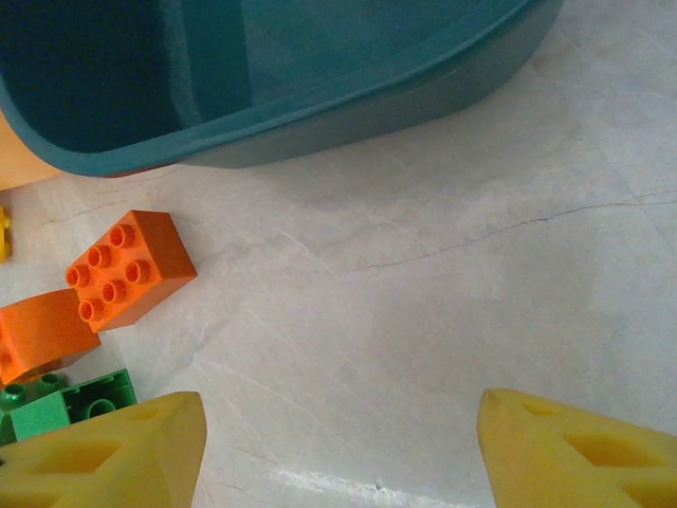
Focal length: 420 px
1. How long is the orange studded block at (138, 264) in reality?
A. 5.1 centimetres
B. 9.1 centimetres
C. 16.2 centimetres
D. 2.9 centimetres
A.
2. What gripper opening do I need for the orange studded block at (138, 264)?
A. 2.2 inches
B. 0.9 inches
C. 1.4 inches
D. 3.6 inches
C.
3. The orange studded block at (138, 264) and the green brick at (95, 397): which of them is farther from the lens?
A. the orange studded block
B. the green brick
B.
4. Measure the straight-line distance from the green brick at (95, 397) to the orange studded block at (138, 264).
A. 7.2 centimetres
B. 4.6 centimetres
A.
